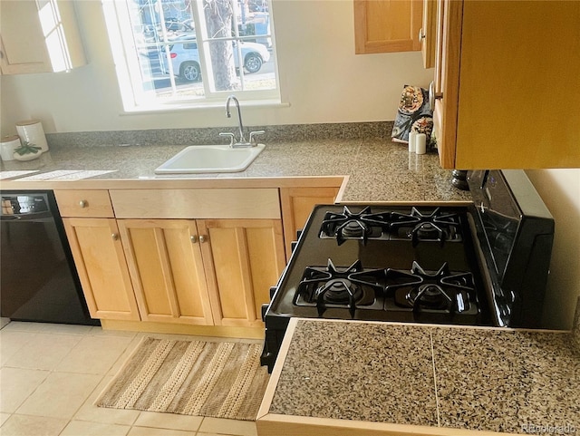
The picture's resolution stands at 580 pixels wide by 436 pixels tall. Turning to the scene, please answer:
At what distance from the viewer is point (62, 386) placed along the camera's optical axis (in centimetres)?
248

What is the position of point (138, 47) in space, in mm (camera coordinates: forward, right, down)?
(2996, -916, -1028)

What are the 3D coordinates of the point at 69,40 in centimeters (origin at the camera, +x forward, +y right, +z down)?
(276, -122, -99)

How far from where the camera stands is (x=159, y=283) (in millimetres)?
2637

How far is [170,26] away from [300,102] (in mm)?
909

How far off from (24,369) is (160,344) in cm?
71

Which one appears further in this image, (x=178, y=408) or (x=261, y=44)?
(x=261, y=44)

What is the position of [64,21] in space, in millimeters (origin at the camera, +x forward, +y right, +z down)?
(2711, -1229, -1074)

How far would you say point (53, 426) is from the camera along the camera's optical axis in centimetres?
222

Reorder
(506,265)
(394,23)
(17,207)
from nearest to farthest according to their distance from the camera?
(506,265) < (394,23) < (17,207)

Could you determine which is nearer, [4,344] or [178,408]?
[178,408]

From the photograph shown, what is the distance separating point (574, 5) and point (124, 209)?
7.04ft

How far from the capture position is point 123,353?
2.69 m

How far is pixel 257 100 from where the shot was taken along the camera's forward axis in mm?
2918

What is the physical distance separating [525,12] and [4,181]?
2.58 m

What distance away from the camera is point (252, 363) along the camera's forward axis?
2.52 m

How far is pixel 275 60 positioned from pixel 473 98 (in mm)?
2105

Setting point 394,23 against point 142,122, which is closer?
point 394,23

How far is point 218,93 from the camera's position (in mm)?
2975

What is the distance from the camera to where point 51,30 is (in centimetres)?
265

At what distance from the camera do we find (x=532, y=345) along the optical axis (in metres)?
1.01

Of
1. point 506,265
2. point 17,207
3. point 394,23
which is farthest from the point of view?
point 17,207

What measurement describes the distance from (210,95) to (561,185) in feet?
7.23
